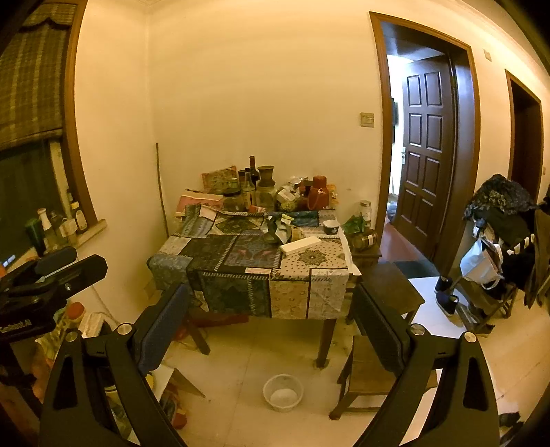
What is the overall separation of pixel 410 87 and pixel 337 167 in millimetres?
1433

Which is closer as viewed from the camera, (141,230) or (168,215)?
(141,230)

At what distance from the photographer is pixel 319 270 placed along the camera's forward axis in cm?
63.8

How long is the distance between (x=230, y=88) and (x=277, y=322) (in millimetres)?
1472

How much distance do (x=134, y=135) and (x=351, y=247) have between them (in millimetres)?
1513

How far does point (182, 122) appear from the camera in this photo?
46.37 inches

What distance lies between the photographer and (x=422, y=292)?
129.1 cm

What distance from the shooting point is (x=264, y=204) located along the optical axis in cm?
106.3

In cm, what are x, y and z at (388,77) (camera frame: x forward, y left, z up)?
(88.6, -66.4, 84.7)

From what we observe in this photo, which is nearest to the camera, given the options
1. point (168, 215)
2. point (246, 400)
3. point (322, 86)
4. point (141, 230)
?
point (246, 400)

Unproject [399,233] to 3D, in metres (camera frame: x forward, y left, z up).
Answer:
(2.150, -1.446, -0.111)

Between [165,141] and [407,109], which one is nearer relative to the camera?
[165,141]

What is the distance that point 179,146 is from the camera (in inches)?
49.40

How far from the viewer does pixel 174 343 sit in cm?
107.0

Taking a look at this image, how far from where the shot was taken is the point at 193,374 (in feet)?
2.928

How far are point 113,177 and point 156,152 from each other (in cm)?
44.0

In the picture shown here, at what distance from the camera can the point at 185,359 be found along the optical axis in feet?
3.224

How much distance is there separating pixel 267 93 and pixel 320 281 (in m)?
1.033

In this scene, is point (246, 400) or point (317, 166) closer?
point (246, 400)

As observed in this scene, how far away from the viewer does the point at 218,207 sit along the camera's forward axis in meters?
1.068

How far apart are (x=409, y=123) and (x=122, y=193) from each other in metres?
2.512

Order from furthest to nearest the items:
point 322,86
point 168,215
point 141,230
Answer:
point 168,215
point 141,230
point 322,86

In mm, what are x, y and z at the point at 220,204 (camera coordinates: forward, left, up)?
(1075, 284, 98)
